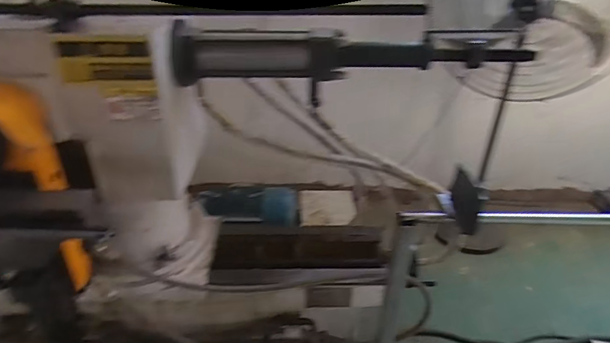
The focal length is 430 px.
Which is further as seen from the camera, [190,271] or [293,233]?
[293,233]

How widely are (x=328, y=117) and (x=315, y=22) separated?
1123 mm

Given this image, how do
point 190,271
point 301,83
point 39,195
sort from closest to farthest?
point 39,195 → point 190,271 → point 301,83

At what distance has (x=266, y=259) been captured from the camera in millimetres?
1428

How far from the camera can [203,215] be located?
1.397m

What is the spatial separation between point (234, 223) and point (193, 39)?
713 millimetres

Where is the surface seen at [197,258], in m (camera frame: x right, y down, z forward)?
(-0.318, 0.258, 1.262)

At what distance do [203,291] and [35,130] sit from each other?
635 millimetres

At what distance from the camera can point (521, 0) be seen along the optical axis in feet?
5.928

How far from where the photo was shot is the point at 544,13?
1809 mm

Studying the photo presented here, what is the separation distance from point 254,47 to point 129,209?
1.679 feet

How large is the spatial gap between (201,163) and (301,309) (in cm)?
141.6

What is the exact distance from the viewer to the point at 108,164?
1.006m

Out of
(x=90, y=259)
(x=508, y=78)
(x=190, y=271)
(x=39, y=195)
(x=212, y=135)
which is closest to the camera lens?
(x=39, y=195)

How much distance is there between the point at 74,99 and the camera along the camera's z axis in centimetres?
90.9

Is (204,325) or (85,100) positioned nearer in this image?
(85,100)

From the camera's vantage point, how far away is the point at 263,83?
57.03 inches

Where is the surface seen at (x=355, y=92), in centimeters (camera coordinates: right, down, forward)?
(29.4, -45.8, 247.6)

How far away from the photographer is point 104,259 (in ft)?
3.441

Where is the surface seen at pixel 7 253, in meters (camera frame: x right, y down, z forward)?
(-0.572, 0.159, 0.821)

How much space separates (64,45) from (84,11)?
0.282ft

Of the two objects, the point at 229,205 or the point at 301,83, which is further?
the point at 229,205

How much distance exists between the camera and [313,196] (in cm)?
185.0
